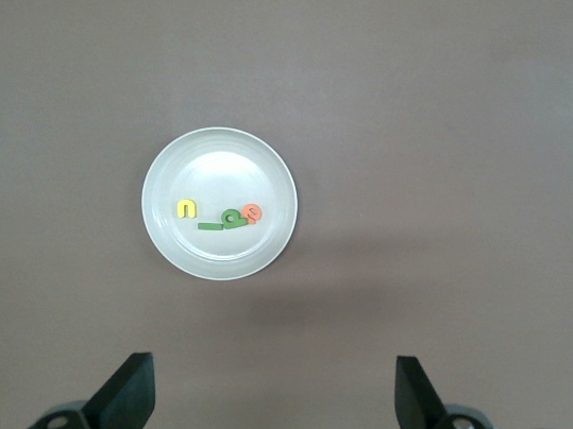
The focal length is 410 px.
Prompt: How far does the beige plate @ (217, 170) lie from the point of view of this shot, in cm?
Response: 54.4

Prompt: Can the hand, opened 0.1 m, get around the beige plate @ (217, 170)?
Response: No

